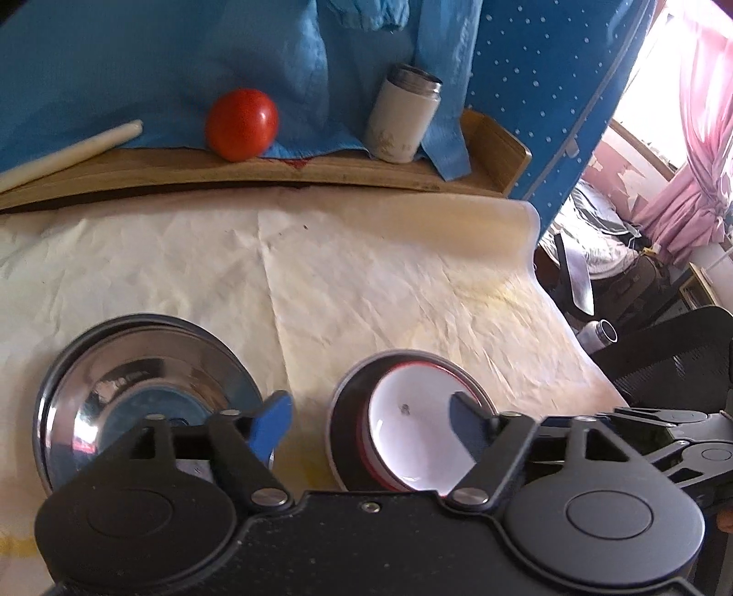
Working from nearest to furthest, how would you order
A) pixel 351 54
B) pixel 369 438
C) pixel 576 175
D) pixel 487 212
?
pixel 369 438 → pixel 351 54 → pixel 487 212 → pixel 576 175

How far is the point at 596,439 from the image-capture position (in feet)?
0.249

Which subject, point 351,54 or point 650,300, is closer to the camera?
point 351,54

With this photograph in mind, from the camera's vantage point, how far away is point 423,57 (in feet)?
0.990

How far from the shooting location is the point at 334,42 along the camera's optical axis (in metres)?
0.273

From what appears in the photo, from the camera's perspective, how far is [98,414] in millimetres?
172

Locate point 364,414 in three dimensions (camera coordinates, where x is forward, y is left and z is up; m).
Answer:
(0.191, 0.003, -0.056)

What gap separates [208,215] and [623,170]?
9.250 ft

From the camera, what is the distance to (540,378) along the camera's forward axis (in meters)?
0.333

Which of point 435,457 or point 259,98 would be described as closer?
point 435,457

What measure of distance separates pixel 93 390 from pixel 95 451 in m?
0.043

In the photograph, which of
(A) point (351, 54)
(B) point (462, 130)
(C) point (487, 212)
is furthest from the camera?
(B) point (462, 130)

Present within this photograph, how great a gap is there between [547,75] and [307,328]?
48.3 centimetres

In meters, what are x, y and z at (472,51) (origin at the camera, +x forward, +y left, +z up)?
(0.302, -0.120, 0.312)

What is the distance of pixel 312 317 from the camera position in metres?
0.292

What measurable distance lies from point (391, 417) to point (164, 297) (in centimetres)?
20.9

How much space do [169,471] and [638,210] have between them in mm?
2818

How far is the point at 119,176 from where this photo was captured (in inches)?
9.22

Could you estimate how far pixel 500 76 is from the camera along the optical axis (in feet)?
1.225

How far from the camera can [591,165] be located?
2.137 metres

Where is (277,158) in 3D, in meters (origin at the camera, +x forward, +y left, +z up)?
(0.309, 0.093, 0.157)

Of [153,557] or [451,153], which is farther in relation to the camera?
[451,153]

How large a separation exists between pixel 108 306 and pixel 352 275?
9.19 inches
